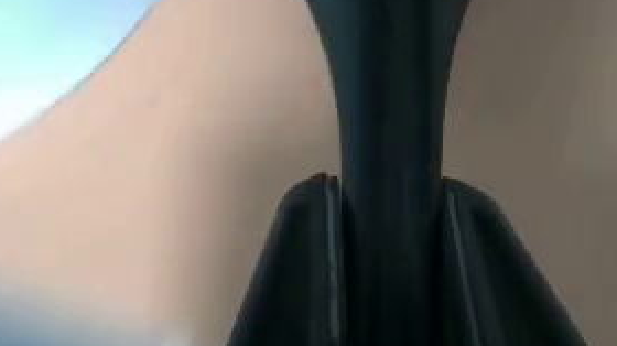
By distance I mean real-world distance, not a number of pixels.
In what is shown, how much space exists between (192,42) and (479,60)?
79 mm

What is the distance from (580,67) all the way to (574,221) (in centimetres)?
4.1

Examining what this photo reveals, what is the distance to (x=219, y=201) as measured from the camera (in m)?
0.188

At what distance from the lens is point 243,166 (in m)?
0.190

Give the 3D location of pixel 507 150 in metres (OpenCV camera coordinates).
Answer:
(0.050, -0.005, 0.179)

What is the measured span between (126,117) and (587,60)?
0.123 meters

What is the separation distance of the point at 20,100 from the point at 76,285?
57mm

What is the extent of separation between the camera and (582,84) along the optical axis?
0.182 meters

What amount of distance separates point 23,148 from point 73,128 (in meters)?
0.015

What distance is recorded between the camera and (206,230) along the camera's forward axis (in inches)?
7.31

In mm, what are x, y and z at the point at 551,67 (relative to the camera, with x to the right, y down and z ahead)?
(63, -27, 185)

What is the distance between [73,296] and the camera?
0.189 metres

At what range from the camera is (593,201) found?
0.172 m

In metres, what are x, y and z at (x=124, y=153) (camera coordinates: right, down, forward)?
(-0.049, -0.005, 0.197)

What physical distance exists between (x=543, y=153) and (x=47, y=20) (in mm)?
135

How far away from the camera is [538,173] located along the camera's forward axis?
176mm

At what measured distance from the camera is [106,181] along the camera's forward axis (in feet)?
0.640

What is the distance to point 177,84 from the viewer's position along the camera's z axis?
202mm
